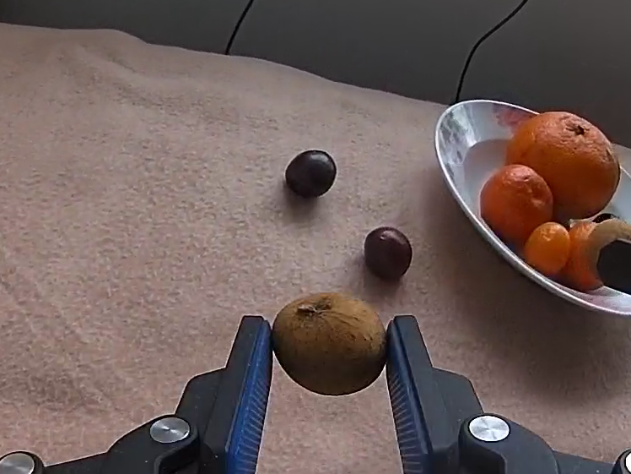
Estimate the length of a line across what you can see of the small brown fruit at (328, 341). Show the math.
Real size ≈ 2.3 cm
Edge pixels: (328, 292), (328, 395)
Apparent size = 395 - 292 = 103 px
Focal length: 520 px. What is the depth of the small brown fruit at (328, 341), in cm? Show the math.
Depth = focal length * real size / apparent size = 520 * 2.3 / 103 = 11.6 cm
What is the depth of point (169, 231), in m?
0.216
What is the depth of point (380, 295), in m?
0.226
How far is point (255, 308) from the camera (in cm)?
20.0
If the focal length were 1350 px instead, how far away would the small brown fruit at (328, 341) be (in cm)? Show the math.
Depth = focal length * real size / apparent size = 1350 * 2.3 / 103 = 30.1 cm
